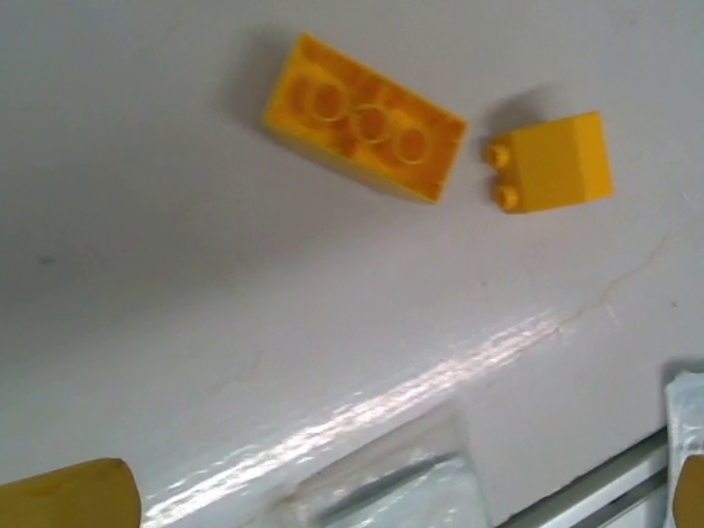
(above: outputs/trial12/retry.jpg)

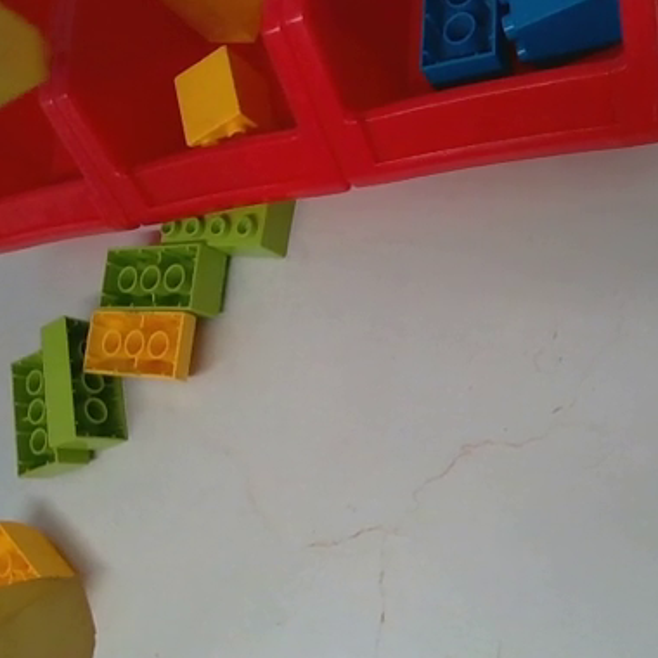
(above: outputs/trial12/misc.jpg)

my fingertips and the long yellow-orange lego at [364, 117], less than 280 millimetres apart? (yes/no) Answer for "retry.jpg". yes
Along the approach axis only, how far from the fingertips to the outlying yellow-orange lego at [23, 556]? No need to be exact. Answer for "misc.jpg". about 189 millimetres
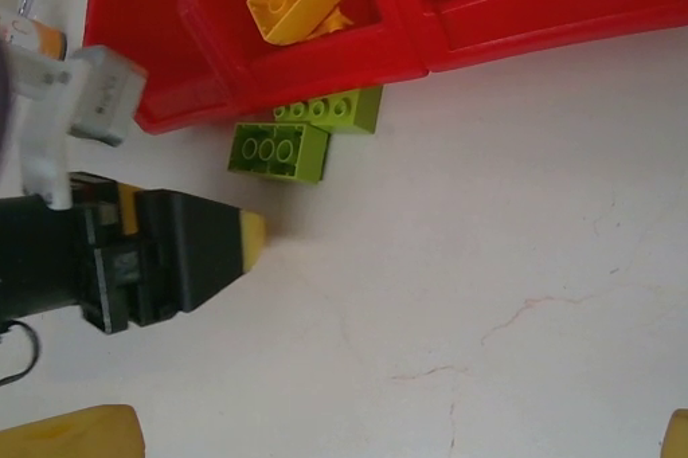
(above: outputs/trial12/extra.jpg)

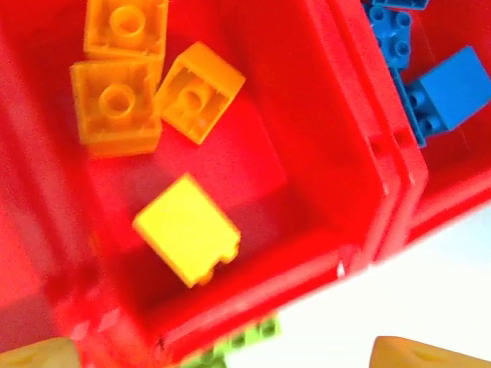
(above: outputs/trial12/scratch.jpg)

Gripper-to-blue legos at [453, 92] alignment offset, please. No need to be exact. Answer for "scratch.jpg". 123 millimetres to the right / 39 millimetres up
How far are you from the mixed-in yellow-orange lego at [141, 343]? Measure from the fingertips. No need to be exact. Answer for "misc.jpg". about 274 millimetres
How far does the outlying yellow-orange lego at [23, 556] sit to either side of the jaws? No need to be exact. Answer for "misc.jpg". 196 millimetres to the left
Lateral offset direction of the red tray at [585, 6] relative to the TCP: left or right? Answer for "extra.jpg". right
